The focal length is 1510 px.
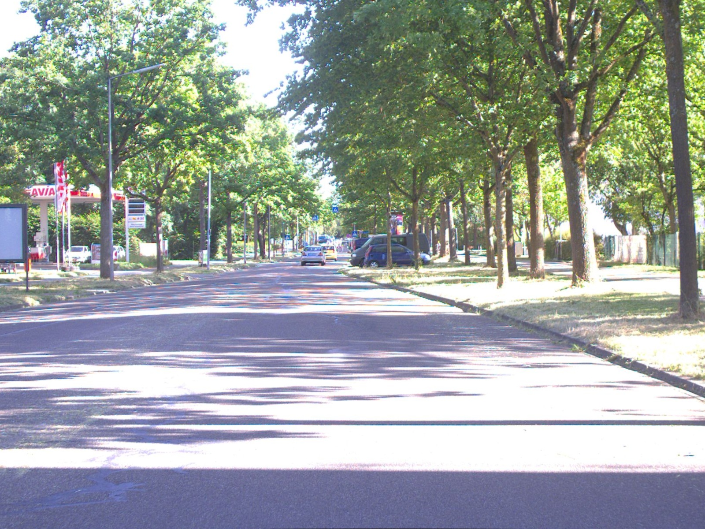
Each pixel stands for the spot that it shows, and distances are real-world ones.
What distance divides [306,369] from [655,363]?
4.12 m

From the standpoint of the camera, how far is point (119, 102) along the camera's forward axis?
61770 mm

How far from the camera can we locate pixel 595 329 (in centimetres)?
2323

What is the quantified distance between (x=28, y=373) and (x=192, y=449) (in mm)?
6788

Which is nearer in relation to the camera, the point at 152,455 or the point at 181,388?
the point at 152,455

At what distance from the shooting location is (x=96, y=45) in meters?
66.3

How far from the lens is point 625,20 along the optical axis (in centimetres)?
3770

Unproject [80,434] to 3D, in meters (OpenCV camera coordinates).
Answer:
(-2.14, 1.32, 11.91)

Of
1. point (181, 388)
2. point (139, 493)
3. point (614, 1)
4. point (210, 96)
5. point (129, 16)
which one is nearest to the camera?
point (139, 493)

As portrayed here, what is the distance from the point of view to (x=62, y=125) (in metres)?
61.6

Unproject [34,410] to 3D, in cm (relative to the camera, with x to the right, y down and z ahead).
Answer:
(-283, 129, 1348)

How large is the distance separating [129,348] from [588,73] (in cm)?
1705

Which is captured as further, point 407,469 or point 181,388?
point 181,388

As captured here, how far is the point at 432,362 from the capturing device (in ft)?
61.7

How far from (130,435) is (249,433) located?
926 millimetres

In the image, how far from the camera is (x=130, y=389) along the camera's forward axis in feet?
50.9

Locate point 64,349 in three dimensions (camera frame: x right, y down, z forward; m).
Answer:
(-4.07, 1.19, 21.45)

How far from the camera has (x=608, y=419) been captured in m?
12.8

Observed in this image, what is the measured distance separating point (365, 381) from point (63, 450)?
18.8 ft

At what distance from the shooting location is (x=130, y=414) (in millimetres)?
13221

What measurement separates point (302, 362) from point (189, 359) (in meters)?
1.60

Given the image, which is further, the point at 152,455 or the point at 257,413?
the point at 257,413

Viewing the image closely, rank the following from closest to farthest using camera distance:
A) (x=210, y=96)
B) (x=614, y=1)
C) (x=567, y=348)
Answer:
(x=567, y=348)
(x=614, y=1)
(x=210, y=96)
